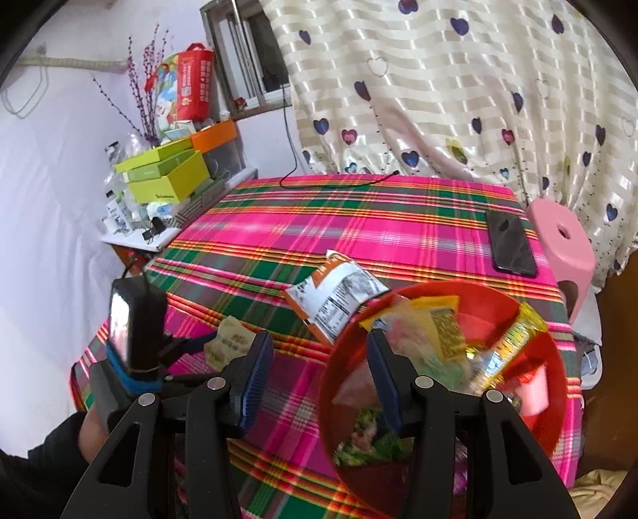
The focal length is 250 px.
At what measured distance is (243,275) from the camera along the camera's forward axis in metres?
0.374

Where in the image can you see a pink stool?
(562, 240)

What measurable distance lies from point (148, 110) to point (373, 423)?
1239 mm

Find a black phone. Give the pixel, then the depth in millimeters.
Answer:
(512,248), 287 millimeters

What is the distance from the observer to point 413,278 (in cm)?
30.1

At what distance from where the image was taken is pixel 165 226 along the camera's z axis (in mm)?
612

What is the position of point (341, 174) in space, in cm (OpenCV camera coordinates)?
(6.2, -25.2, 60.4)

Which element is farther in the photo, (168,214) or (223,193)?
(223,193)

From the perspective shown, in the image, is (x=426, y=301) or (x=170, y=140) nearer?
(x=426, y=301)

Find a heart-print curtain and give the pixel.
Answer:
(439, 100)

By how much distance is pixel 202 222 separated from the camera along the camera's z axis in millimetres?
565

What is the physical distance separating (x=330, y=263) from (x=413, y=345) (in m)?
0.149

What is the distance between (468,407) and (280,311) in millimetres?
263

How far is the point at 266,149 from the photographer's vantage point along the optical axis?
79.7 cm

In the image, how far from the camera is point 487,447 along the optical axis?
43 millimetres

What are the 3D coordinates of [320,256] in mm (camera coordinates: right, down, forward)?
(4, -22, 369)

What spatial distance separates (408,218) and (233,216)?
39.1cm

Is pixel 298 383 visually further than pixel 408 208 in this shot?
No

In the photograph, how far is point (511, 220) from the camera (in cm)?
33.4

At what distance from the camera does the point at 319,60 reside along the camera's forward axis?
471 mm
